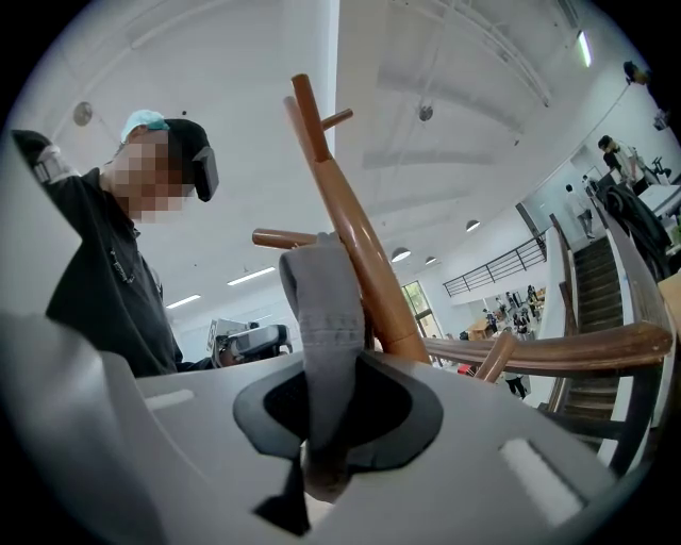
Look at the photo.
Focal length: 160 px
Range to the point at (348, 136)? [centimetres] 73.6 cm
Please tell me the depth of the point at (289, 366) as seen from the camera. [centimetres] 7.5 cm
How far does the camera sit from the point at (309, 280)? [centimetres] 9.1 cm
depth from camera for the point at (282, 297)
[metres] 4.600 m
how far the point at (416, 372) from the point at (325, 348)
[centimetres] 4.9 cm
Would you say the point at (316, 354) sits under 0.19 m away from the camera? yes
